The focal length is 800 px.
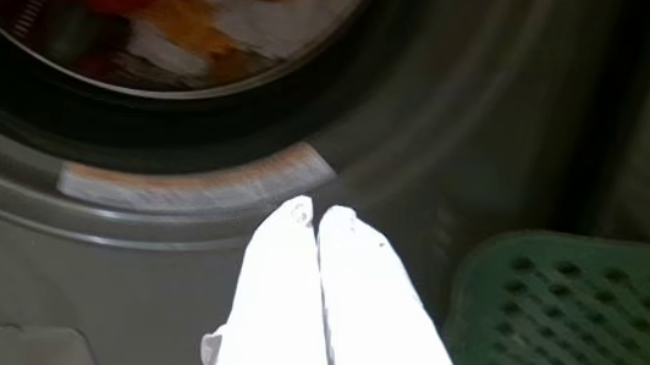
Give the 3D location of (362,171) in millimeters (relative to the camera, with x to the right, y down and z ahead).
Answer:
(29, -8, 677)

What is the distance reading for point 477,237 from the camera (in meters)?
0.72

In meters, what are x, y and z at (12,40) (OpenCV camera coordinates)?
(-0.282, -0.127, 0.714)

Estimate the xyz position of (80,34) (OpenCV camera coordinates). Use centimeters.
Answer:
(-27.4, -16.3, 89.0)

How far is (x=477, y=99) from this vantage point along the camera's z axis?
61.7 centimetres

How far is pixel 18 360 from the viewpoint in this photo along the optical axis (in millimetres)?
861

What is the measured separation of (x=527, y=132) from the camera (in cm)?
63.9

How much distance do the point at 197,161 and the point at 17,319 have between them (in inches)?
11.32

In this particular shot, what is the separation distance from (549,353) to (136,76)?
54.7 centimetres

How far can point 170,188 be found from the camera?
70.1 cm

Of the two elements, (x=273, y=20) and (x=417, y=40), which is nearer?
(x=417, y=40)

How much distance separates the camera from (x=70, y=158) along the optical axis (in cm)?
68.7

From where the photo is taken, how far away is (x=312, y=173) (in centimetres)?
68.8

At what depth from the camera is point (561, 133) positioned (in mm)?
654

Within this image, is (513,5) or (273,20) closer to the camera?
(513,5)

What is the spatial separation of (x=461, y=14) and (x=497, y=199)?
17.0cm

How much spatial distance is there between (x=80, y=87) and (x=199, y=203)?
154 mm

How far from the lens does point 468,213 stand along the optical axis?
0.70m

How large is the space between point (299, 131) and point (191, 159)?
9.9 centimetres

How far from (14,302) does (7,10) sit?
316 millimetres
